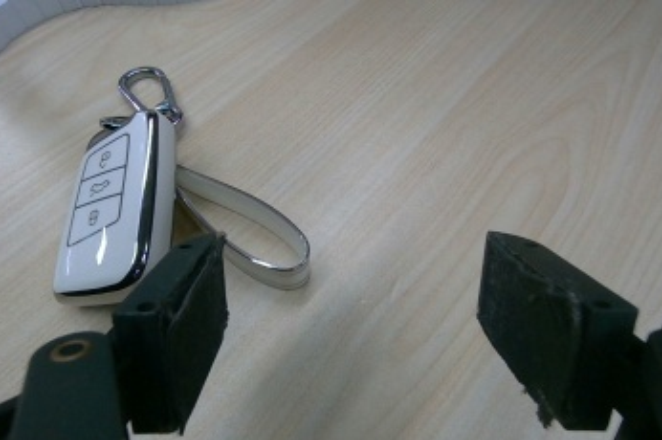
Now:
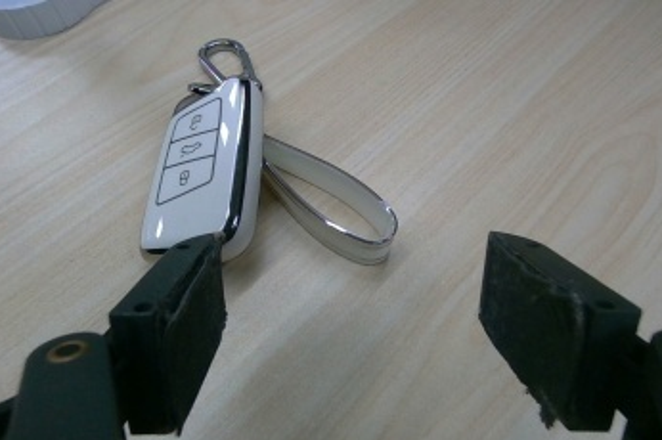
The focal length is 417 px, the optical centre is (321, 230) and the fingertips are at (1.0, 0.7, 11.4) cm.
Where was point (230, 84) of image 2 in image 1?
[139, 119]
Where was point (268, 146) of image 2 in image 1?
[185, 176]
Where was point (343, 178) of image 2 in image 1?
[259, 206]
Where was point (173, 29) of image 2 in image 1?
[94, 58]
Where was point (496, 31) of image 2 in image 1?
[418, 43]
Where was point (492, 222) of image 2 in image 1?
[412, 238]
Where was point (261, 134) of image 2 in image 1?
[172, 168]
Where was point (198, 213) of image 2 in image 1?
[106, 254]
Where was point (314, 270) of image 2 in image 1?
[235, 298]
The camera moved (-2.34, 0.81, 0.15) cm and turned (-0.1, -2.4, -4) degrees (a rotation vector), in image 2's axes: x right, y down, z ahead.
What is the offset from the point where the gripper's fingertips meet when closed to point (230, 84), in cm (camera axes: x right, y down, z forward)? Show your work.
Match in image 1: (139, 119)
Lens distortion: small
Without the rotation = (139, 119) rotated by (0.1, 2.4, 4) degrees = (167, 108)
Disparity in x = 167 - 230 = -63 px
Pixels from centre = 167 - 321 = -154 px
Depth = (focal length × move right - pixels from centre × move ahead) / disparity = (417 × (-2.34) - (-154) × 0.15) / (-63) = (-975.78 - (-23.1)) / (-63) = -952.68 / (-63) = 15.1 cm
Right of the camera = (x - centre x) × depth / focal length = (230 - 321) × 15.1 / 417 = -3.3 cm
Down from the camera = (y - centre y) × depth / focal length = (84 - 230) × 15.1 / 417 = -5.3 cm
Offset = (right, down, depth) - fingertips = (-3.3, -5.3, 15.1) - (1.0, 0.7, 11.4) = (-4.3, -6.0, 3.7) cm
Between the fingers? no
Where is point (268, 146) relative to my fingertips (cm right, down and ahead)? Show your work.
Match in image 1: (185, 176)
Lens distortion: small
Without the rotation = (185, 176) rotated by (0.1, 2.4, 4) degrees = (208, 167)
Disparity in x = 208 - 268 = -60 px
Pixels from centre = 208 - 321 = -113 px
Depth = (focal length × move right - pixels from centre × move ahead) / disparity = (417 × (-2.34) - (-113) × 0.15) / (-60) = (-975.78 - (-16.95)) / (-60) = -958.83 / (-60) = 16.0 cm
Right of the camera = (x - centre x) × depth / focal length = (268 - 321) × 16.0 / 417 = -2.0 cm
Down from the camera = (y - centre y) × depth / focal length = (146 - 230) × 16.0 / 417 = -3.2 cm
Offset = (right, down, depth) - fingertips = (-2.0, -3.2, 16.0) - (1.0, 0.7, 11.4) = (-3.0, -3.9, 4.6) cm
Between the fingers? no
